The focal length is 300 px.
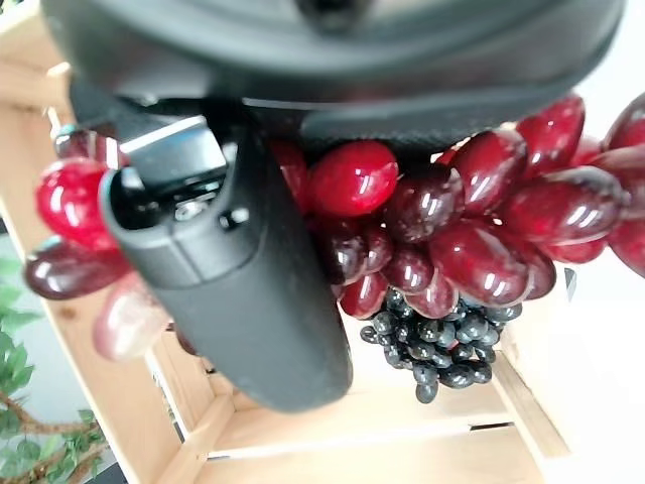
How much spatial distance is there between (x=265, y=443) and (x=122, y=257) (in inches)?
12.20

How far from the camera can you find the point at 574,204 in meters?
0.08

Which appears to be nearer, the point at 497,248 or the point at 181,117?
the point at 181,117

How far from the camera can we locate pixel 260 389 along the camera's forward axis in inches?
2.92

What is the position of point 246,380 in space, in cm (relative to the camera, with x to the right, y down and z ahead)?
(-1.8, 3.1, 7.1)

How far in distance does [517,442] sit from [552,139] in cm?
25.5

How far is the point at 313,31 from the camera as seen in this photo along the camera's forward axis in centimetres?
4.0

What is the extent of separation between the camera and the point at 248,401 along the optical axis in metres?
0.37

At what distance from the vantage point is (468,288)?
8.7 cm

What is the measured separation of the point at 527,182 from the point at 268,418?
36.0 cm

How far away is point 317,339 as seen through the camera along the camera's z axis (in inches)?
2.84

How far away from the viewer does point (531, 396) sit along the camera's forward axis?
0.817 ft

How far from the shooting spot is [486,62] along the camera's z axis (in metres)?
0.04

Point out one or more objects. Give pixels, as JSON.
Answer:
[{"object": "red grapes", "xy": [474, 227]}]

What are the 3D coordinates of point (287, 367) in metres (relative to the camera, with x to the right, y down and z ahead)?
(-0.008, 0.027, 0.070)

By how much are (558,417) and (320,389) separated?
0.793 feet

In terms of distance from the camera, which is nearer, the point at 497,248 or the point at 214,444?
the point at 497,248

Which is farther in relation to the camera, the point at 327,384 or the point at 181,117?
the point at 327,384
